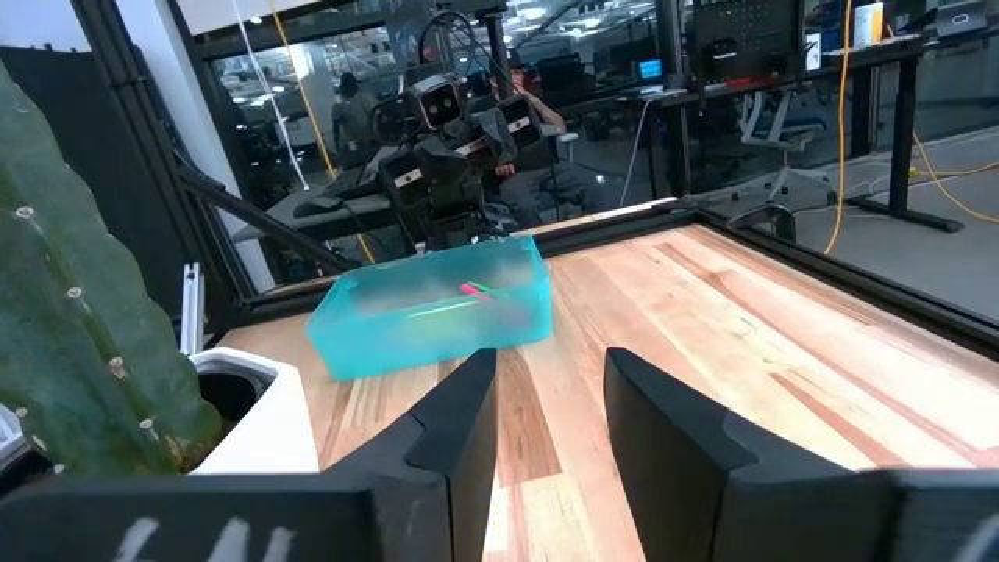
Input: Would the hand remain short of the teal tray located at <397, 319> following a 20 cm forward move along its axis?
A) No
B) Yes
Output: B
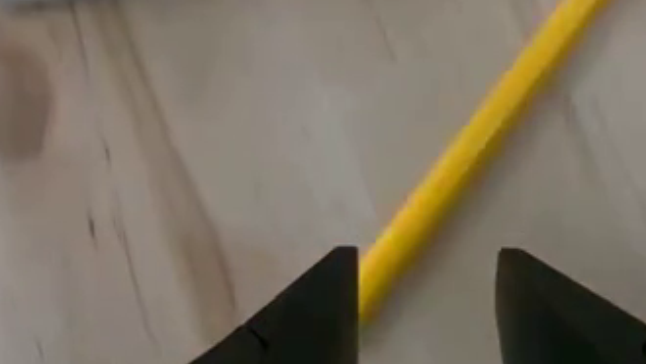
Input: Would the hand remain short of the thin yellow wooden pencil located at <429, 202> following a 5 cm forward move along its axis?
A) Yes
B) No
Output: B
